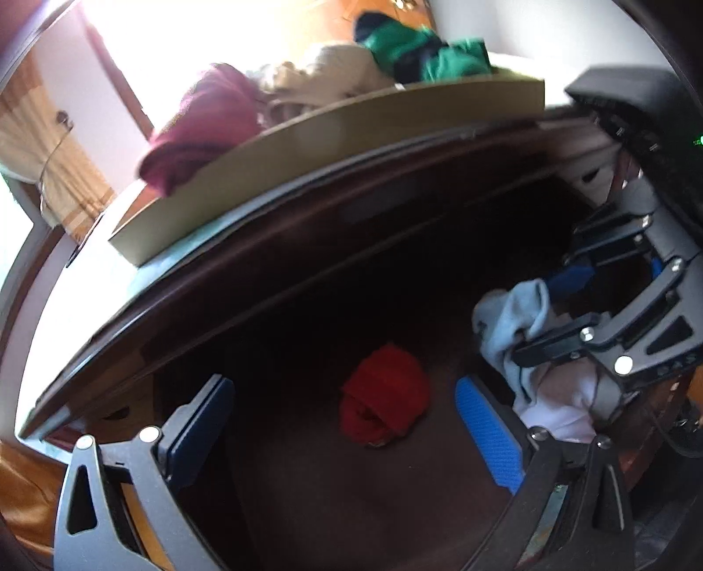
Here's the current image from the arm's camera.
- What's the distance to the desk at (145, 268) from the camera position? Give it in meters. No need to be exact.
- Depth: 0.13 m.
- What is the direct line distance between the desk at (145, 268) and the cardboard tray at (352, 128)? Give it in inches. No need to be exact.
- They're about 5 in apart.
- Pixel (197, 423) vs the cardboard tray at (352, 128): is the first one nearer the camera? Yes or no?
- yes
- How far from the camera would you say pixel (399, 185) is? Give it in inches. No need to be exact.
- 4 in, roughly.
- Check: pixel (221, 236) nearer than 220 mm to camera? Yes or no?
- yes
